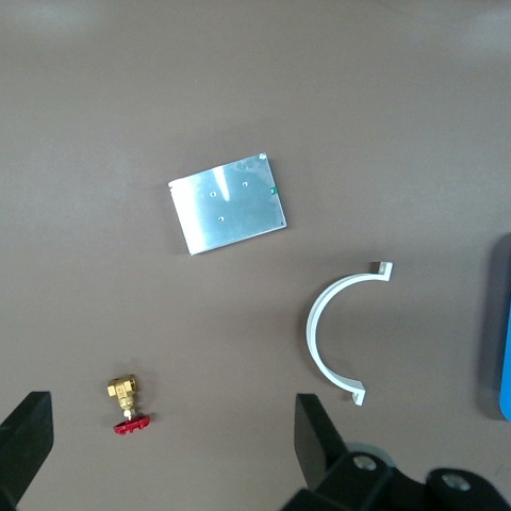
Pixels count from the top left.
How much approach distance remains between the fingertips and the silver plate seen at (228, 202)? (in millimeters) 376mm.
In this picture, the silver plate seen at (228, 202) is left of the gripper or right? Right.
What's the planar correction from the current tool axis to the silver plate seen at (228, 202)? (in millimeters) 47mm right, then 103mm up.
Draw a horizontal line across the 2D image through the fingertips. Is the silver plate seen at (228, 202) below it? No.
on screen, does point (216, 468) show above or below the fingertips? Below.
